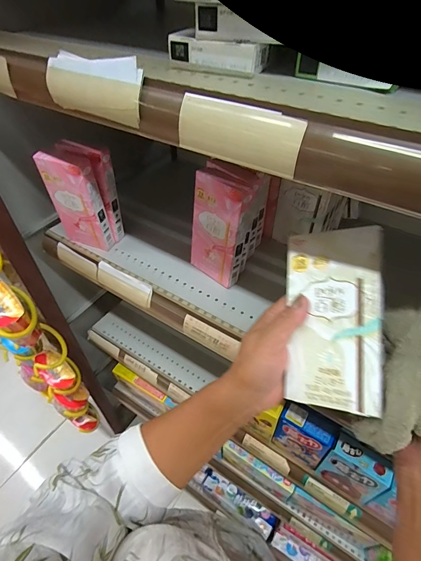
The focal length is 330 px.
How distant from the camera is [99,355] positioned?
1120 mm

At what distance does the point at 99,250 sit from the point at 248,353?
0.377m

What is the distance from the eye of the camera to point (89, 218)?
0.530 m

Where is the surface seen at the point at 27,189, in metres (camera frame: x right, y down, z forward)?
(-0.388, -0.192, 0.692)

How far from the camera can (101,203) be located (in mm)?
524

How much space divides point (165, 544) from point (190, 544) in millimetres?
24

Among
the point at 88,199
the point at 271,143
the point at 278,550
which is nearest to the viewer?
the point at 271,143

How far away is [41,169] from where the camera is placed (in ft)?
1.605

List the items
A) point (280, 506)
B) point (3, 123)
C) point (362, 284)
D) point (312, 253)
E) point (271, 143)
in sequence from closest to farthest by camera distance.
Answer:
point (271, 143) < point (362, 284) < point (312, 253) < point (3, 123) < point (280, 506)

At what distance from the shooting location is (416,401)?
0.245 m

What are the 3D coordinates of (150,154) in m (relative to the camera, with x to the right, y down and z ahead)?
(-0.167, -0.351, 0.908)

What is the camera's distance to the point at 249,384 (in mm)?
296

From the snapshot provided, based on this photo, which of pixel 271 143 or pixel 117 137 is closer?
pixel 271 143

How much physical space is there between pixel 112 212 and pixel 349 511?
662 millimetres

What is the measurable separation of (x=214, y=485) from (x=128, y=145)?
1.039 meters

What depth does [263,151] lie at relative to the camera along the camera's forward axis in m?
0.247

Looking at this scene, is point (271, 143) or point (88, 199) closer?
point (271, 143)

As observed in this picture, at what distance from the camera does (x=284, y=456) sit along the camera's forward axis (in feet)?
2.026

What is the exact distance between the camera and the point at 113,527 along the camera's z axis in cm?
28.4

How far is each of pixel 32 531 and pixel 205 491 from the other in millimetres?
911

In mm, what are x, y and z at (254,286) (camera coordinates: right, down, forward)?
(80, 11, 599)

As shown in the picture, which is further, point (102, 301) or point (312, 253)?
point (102, 301)

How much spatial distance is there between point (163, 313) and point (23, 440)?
1.368 meters
